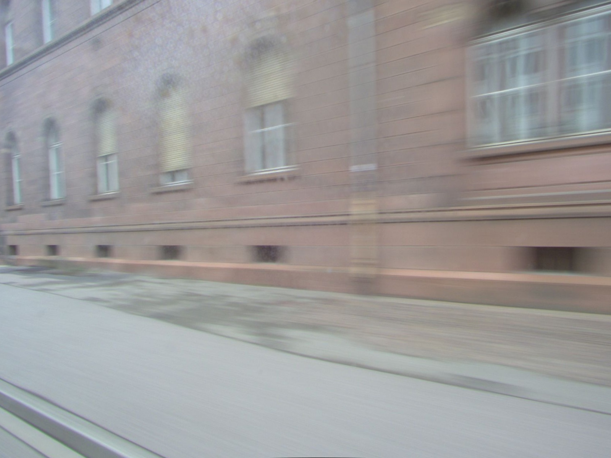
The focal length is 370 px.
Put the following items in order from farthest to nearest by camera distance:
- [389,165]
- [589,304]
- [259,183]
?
[259,183] → [389,165] → [589,304]

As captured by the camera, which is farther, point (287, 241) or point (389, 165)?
point (287, 241)

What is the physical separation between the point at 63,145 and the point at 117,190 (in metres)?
3.41

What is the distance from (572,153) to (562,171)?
27 cm

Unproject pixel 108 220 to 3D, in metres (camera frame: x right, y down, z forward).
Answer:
(-5.92, -0.24, 11.46)

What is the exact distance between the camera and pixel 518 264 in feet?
17.6

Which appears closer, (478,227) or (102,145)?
(478,227)

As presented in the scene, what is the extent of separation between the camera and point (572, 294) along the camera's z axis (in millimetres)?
4915

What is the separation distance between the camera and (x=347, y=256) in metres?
6.87

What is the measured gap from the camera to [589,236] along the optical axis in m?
4.87

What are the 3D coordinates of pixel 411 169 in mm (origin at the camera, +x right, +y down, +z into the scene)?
(1792, -966, 6293)

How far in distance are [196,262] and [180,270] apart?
1.76 ft

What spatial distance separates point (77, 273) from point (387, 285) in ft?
32.9

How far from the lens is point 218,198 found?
886 cm

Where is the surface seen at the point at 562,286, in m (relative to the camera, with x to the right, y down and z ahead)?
(3.48, 0.74, 4.96)

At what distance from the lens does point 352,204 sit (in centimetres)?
694

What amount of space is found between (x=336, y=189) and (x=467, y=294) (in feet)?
9.58

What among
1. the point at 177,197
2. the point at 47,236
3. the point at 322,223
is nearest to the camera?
the point at 322,223

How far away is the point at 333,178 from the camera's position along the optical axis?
281 inches

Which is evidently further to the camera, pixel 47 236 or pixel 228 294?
pixel 47 236

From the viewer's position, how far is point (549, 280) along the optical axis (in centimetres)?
507

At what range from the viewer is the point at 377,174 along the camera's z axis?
666 cm

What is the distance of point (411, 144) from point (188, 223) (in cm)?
577
